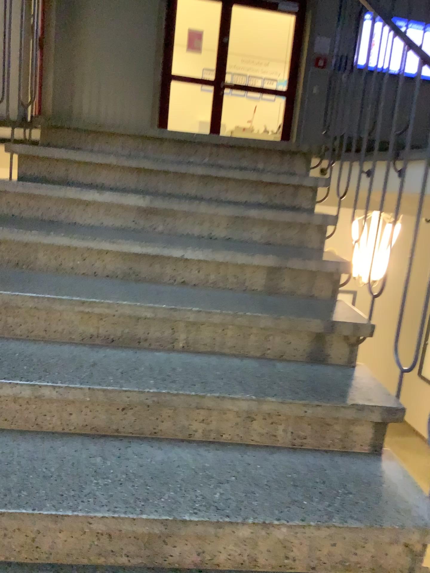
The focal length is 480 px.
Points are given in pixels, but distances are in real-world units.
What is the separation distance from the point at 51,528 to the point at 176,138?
6.92 feet

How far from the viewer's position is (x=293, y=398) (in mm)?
1403

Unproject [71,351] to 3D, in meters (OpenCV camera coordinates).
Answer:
(-0.46, 0.23, 1.53)

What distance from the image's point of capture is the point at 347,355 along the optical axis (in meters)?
1.69

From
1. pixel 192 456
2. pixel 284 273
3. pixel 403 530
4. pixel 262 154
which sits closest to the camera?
pixel 403 530

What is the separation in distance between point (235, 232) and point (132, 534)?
4.41ft

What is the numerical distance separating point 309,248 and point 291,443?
980mm

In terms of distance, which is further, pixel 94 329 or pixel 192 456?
pixel 94 329

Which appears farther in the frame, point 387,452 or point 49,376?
point 387,452

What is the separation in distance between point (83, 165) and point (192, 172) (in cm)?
56

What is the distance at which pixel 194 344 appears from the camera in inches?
64.8

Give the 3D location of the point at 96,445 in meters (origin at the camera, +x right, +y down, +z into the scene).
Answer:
(-0.33, 0.46, 1.33)

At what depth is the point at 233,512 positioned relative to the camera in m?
1.11

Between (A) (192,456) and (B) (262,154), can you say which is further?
(B) (262,154)

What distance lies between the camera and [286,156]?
2533mm

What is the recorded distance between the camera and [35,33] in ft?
8.54

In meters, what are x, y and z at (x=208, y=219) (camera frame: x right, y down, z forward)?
(-0.03, -0.28, 2.21)

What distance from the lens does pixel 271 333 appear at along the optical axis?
164 cm

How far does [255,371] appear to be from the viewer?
4.98ft

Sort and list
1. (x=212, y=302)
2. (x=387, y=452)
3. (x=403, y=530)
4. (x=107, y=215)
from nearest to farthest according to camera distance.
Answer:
(x=403, y=530) → (x=387, y=452) → (x=212, y=302) → (x=107, y=215)

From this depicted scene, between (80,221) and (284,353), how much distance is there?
1.09 m

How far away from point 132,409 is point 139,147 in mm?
1642

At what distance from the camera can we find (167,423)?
138cm
